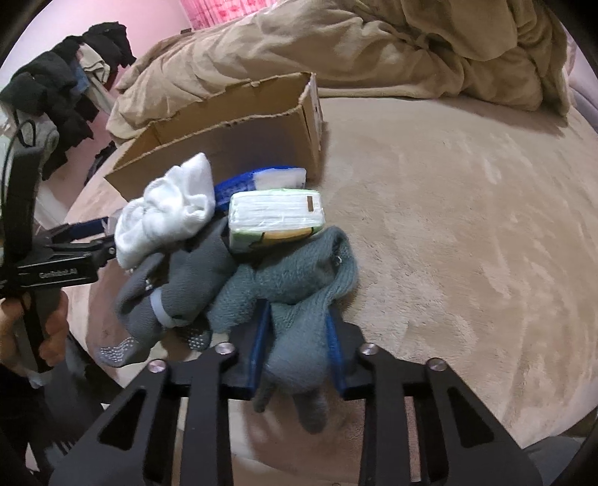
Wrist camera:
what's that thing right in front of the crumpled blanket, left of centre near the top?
it's an open cardboard box.
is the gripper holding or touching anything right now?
yes, it has a teal-grey knitted fabric item between its jaws.
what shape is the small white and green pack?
it's roughly rectangular with soft, rounded edges.
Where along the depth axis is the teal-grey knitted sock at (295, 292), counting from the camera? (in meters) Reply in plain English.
The teal-grey knitted sock at (295, 292) has a depth from the camera of 0.114 metres.
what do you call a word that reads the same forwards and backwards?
a palindrome
